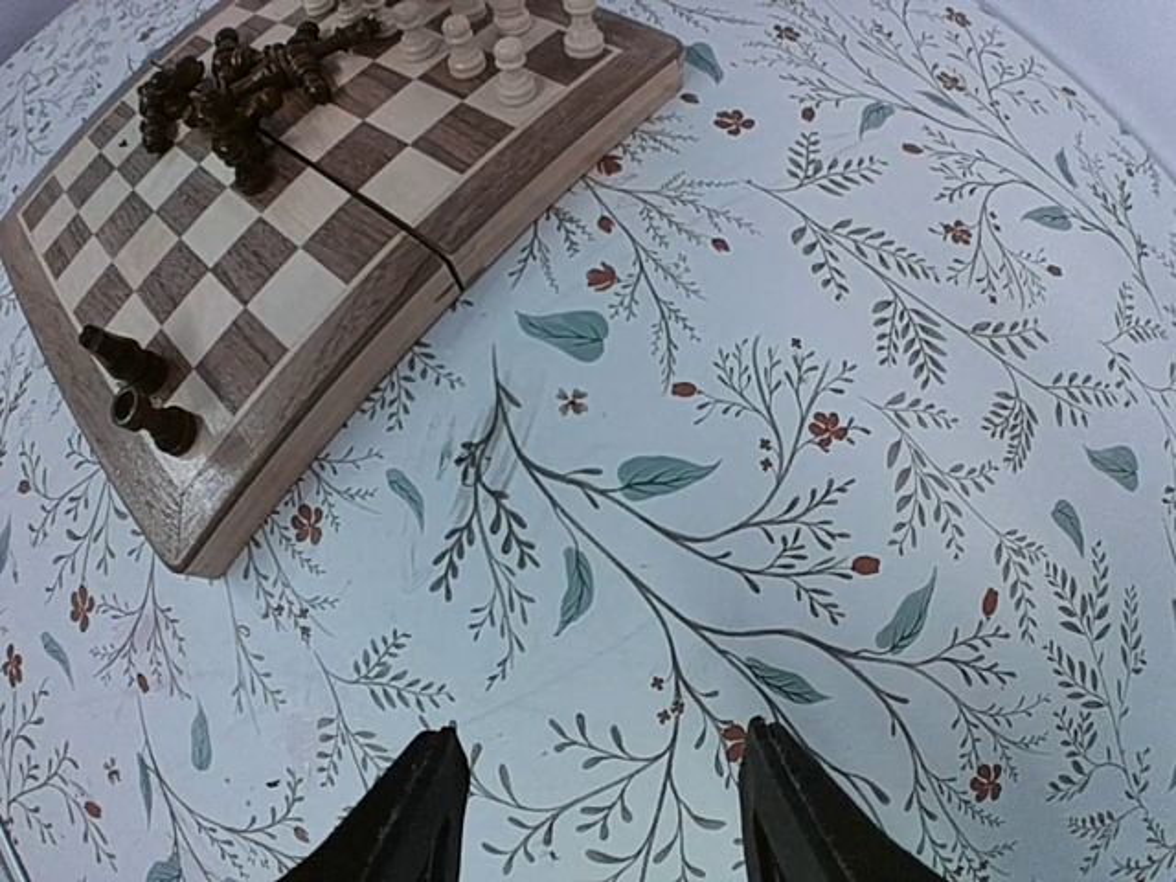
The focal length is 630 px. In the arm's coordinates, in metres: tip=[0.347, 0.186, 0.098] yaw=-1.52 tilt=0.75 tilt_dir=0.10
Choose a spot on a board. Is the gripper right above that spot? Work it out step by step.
Board: at (280, 298)
Spot straight below the gripper: (611, 700)
Error right in the picture ≈ -0.114 m
Error up in the picture ≈ 0.133 m
Picture right, in the arm's axes = (cos(yaw), sin(yaw)) = (cos(-1.52), sin(-1.52)) = (0.051, -0.999)
Picture up, in the arm's axes = (-sin(yaw), cos(yaw)) = (0.999, 0.051)
Move = error right × picture right + error up × picture up = -0.114 × (0.051, -0.999) + 0.133 × (0.999, 0.051) = (0.127, 0.121) m
New position = tip + move = (0.347, 0.186) + (0.127, 0.121) = (0.474, 0.307) m
Length of the move = √(0.127² + 0.121²) = 0.175 m
Lined up (within 0.02 m)? 0.175 ≥ 0.02, so no
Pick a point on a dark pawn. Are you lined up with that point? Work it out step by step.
Dark pawn: at (173, 427)
Spot straight below the gripper: (611, 700)
Error right in the picture ≈ -0.144 m
Error up in the picture ≈ 0.082 m
Picture right, in the arm's axes = (cos(yaw), sin(yaw)) = (cos(-1.52), sin(-1.52)) = (0.051, -0.999)
Picture up, in the arm's axes = (-sin(yaw), cos(yaw)) = (0.999, 0.051)
Move = error right × picture right + error up × picture up = -0.144 × (0.051, -0.999) + 0.082 × (0.999, 0.051) = (0.075, 0.148) m
New position = tip + move = (0.347, 0.186) + (0.075, 0.148) = (0.422, 0.334) m
Length of the move = √(0.075² + 0.148²) = 0.166 m
Lined up (within 0.02 m)? 0.166 ≥ 0.02, so no
